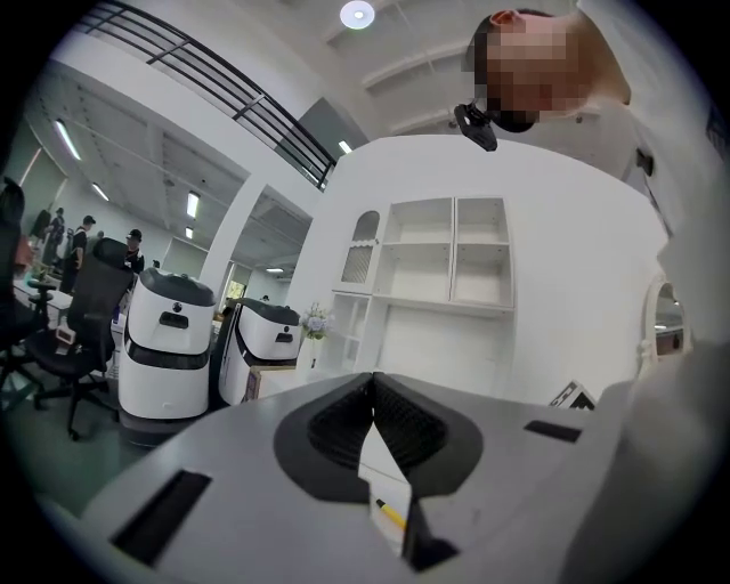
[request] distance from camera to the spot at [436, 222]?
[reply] 1.141 meters
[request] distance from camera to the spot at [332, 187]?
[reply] 2.209 meters
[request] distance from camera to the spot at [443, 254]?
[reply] 0.958 meters
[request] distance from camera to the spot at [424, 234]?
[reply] 1.171 meters
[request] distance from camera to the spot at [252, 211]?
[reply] 2.477 meters
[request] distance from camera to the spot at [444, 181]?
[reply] 1.262 meters
